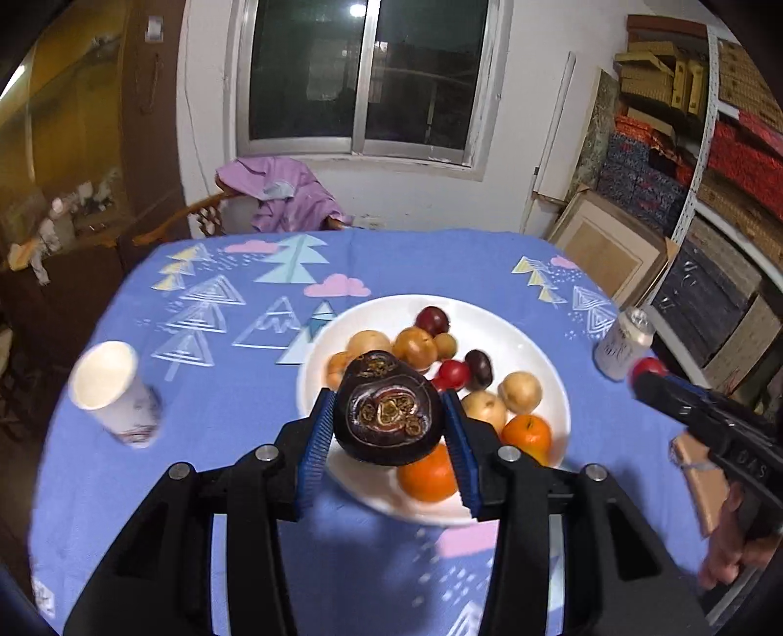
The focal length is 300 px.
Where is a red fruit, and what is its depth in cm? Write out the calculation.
Pixel: (452, 372)
Edge pixels: (442, 362), (466, 383)
Size in pixels = √((466 − 442)² + (383 − 362)²) = 32 px
True size ≈ 3.1 cm
Depth = focal length × true size / size in pixels = 300 × 3.1 / 32 = 29.1 cm
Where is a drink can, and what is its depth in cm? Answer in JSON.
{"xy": [626, 343], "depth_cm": 29.4}
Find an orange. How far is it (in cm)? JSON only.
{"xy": [528, 433], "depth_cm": 21.5}
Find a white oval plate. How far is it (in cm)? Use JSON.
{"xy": [474, 328], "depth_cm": 34.9}
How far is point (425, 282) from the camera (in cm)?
43.6
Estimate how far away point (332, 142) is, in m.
1.173
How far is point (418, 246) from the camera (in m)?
0.507
